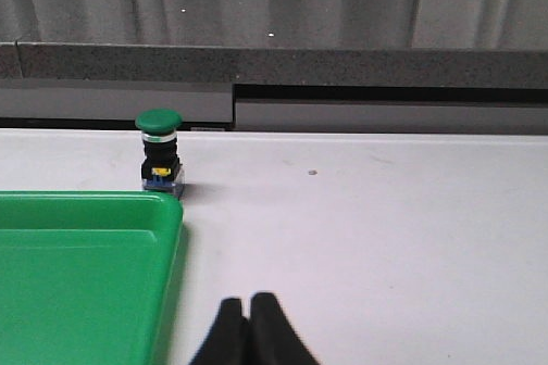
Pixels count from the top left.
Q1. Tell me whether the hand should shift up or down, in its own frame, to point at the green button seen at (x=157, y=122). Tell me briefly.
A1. You'd move down.

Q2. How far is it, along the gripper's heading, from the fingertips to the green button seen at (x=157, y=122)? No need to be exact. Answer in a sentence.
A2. The forward offset of the green button seen at (x=157, y=122) from the gripper's fingertips along the tool axis is 33 centimetres.

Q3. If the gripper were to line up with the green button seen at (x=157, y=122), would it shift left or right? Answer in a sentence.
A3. To center on the green button seen at (x=157, y=122), the arm must translate left.

